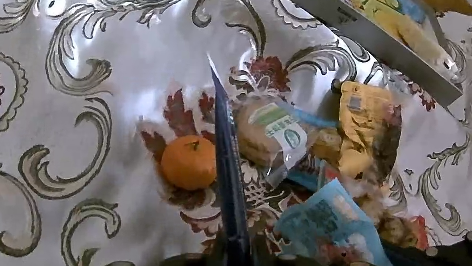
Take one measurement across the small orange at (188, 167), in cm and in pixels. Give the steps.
Real size ≈ 3.5 cm
Edges: (187, 135), (189, 190)
Size in the image = √((189 − 187)² + (190 − 135)²) = 55 px
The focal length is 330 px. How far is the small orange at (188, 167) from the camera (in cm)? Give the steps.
Distance from the camera = focal length × real size ÷ size in the image = 330 × 3.5 ÷ 55 = 21.0 cm
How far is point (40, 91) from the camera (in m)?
0.186
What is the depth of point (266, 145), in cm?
23.7
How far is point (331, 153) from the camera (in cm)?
28.8
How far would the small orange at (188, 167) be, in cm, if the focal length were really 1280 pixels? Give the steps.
Distance from the camera = focal length × real size ÷ size in the image = 1280 × 3.5 ÷ 55 = 81.5 cm
